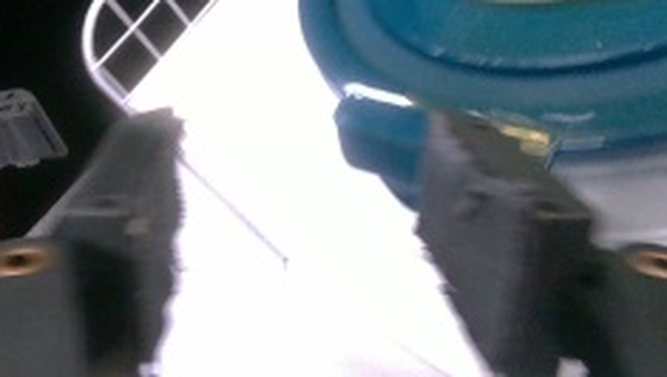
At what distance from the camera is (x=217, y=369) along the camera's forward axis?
17.15 inches

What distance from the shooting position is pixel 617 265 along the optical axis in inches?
3.00

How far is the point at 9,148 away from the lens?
0.185m

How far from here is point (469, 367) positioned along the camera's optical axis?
1.192 feet

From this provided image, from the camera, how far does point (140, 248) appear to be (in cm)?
7.3

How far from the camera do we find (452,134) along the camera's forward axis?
0.092 m

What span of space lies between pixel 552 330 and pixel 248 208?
0.431 meters

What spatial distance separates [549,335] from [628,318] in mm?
15

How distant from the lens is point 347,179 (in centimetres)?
46.2

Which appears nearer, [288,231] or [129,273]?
[129,273]

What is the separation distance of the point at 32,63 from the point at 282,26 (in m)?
0.901

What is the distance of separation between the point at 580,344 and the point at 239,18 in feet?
0.872

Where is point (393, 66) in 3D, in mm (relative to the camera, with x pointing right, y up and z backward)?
(14, 30, -154)

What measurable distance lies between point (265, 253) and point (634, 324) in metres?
0.415

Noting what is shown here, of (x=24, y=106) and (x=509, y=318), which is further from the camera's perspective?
(x=24, y=106)

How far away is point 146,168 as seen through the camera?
8.1cm

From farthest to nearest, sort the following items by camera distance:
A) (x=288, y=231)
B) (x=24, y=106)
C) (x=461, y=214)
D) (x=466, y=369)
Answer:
(x=288, y=231), (x=466, y=369), (x=24, y=106), (x=461, y=214)

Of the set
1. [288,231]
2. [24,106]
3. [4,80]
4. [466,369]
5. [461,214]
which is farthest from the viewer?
[4,80]

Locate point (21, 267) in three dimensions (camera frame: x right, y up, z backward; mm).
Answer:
(-35, -9, -66)

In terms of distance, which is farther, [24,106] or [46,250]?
[24,106]

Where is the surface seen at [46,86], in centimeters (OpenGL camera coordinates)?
(-52.3, 18.5, -105.6)

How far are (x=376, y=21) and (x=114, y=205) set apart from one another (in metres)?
0.111

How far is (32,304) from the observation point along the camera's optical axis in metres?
0.061
